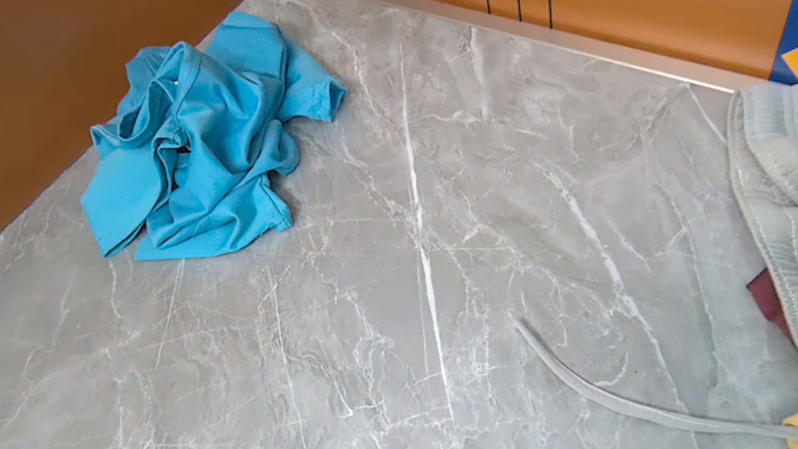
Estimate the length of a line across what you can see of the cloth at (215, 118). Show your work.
Real size ≈ 24.0 cm
Opposite edges: (157, 260), (257, 19)
Size in pixels = √((257 − 157)² + (260 − 19)²) = 261 px
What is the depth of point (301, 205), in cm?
50.5
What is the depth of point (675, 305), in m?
0.378
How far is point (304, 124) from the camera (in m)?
0.561
